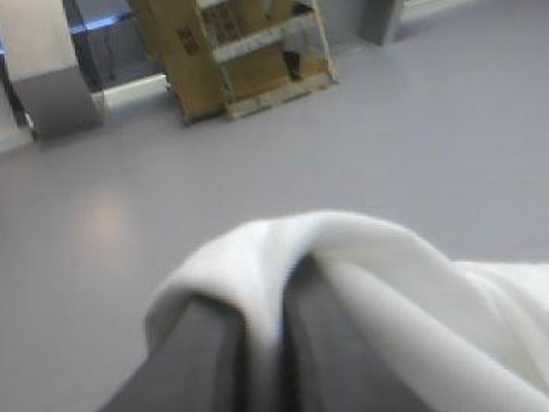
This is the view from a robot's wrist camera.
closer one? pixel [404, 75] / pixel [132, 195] Pixel [132, 195].
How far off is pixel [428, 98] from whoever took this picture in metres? Roughly 4.23 meters.
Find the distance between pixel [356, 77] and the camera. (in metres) Roughly 4.91 meters.
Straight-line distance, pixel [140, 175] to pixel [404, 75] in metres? Roughly 1.76 meters.
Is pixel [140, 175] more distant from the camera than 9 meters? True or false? False.
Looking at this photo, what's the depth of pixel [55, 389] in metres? Roughly 2.56 meters.
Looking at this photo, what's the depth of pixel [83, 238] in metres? Roughly 3.59 meters.
